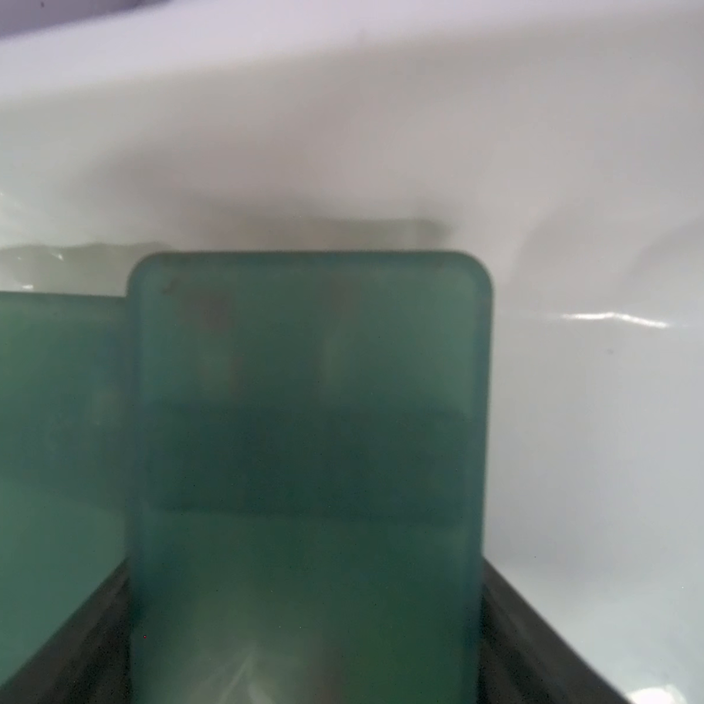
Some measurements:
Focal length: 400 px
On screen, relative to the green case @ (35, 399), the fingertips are lower.
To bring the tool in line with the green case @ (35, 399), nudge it left.
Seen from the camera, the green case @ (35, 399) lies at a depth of 114 mm.
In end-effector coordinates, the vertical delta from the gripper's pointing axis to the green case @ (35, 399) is 24 mm up.
